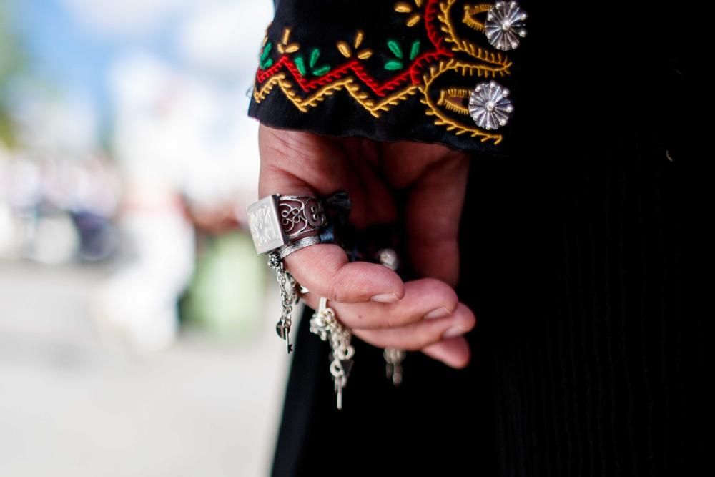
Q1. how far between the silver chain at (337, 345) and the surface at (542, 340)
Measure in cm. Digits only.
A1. 7.9

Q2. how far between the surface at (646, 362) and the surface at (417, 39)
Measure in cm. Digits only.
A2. 13.2

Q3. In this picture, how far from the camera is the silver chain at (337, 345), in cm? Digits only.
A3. 34.3

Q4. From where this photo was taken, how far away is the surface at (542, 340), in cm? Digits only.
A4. 31.9

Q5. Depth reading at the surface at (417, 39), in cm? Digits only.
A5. 29.2

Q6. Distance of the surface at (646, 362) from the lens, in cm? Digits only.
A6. 29.0

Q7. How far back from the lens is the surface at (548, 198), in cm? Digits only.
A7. 31.6

